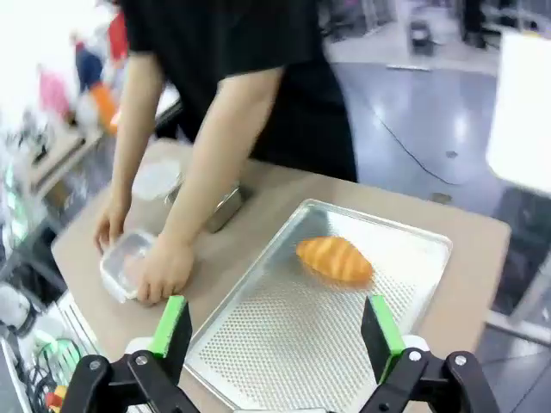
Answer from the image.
1. In the camera's frame, with x right, y down, z forward, what is the (x, y, z) position of the croissant in cm?
(9.4, 7.1, 47.8)
